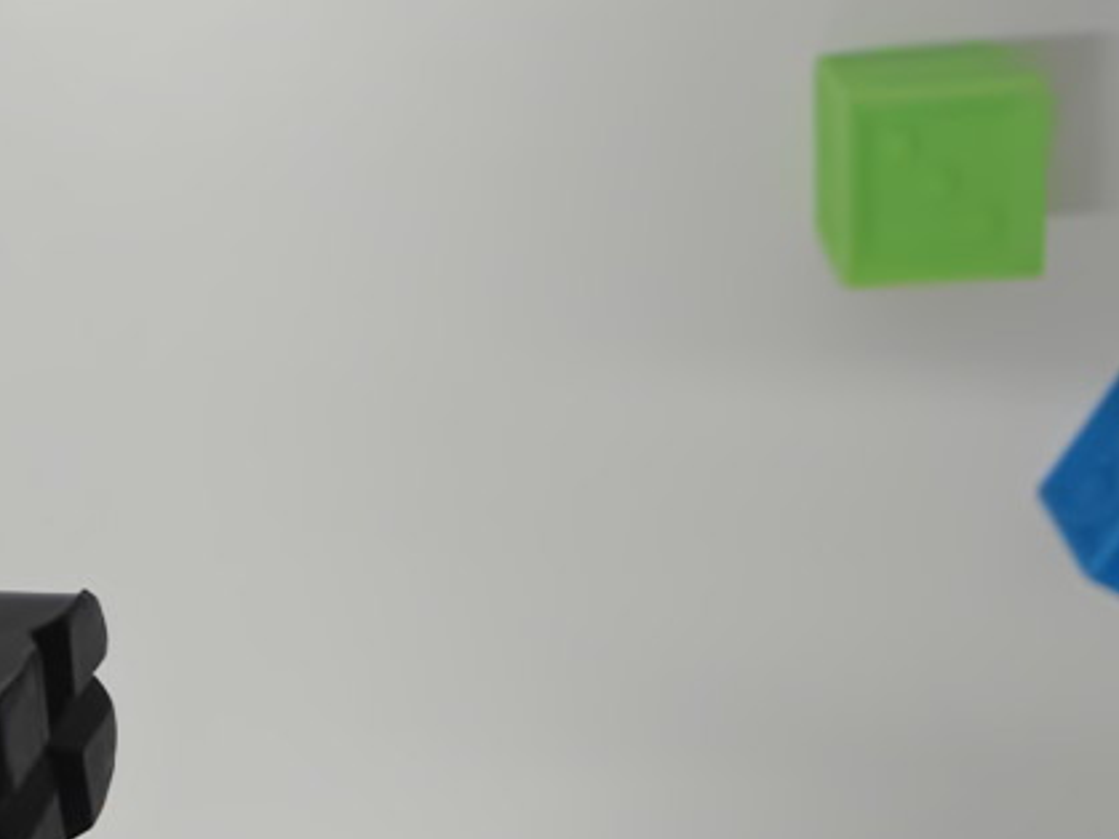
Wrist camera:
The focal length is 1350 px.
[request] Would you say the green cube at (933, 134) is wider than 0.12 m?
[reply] nope
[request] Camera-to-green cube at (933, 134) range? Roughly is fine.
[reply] It's roughly 0.36 m from the lens.
